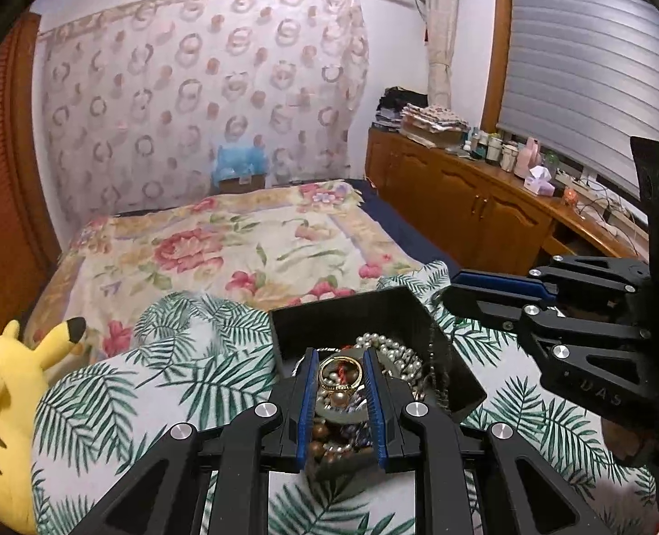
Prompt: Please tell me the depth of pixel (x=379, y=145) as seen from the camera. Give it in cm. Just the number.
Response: 194.4

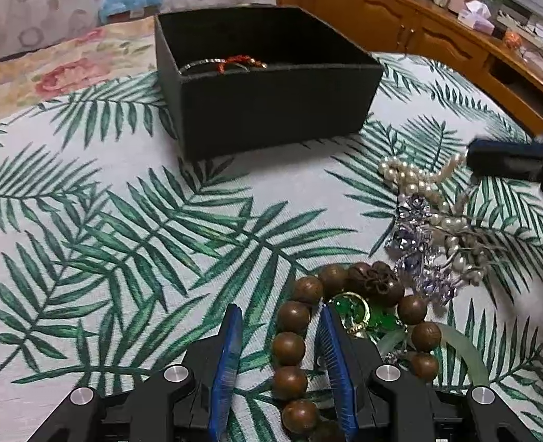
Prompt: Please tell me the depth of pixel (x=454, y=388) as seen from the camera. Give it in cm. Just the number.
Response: 11.9

